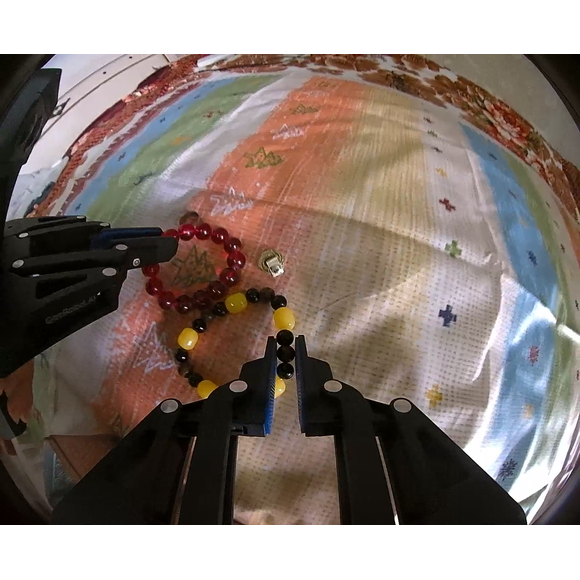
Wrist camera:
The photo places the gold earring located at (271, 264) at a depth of 6in.
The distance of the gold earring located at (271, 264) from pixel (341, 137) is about 7in.
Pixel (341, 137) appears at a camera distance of 8in.
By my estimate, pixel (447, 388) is 4in from the camera.
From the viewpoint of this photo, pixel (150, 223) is 7in away.
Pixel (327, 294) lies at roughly 6in from the camera.
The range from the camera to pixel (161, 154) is 9in.
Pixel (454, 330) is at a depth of 5in.
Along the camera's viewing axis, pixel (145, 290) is 6in out.
